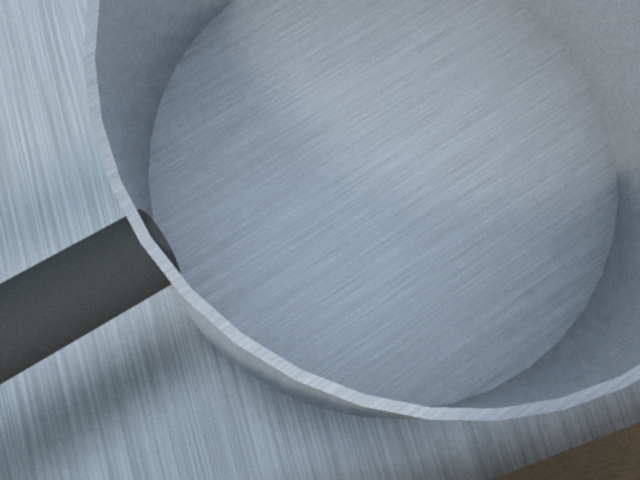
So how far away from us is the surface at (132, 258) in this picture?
It's about 0.219 metres away.

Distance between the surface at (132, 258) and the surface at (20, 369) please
Best guess: 0.038 metres.

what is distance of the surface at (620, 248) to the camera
About 0.338 metres.

